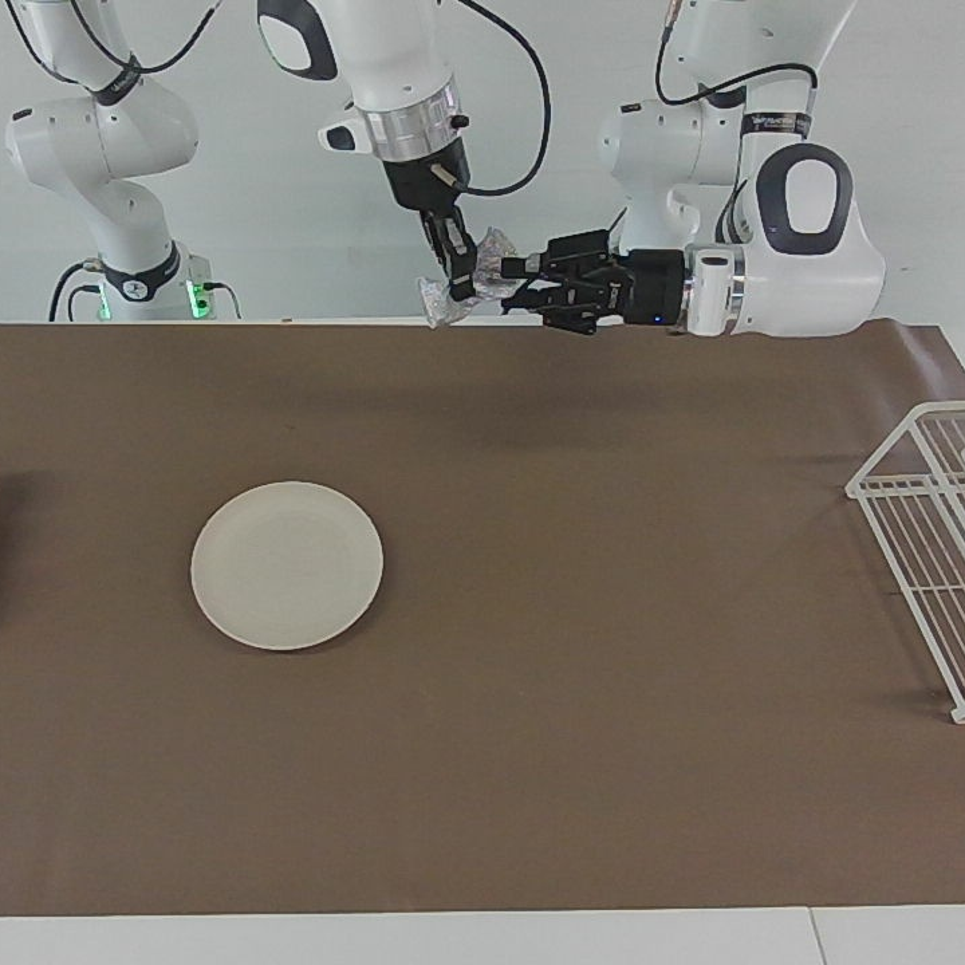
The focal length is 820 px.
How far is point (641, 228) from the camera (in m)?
1.244
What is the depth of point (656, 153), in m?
1.122
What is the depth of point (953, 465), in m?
0.920
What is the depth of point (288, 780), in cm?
85.6
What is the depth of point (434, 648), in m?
0.944
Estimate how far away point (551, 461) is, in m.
1.104
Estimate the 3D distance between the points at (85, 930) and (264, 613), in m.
0.355
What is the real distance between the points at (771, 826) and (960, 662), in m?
0.306
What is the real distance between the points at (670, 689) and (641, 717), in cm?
5.0
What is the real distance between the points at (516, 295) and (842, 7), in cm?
40.4
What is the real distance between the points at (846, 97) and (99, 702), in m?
1.757
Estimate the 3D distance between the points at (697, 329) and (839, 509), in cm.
46.9
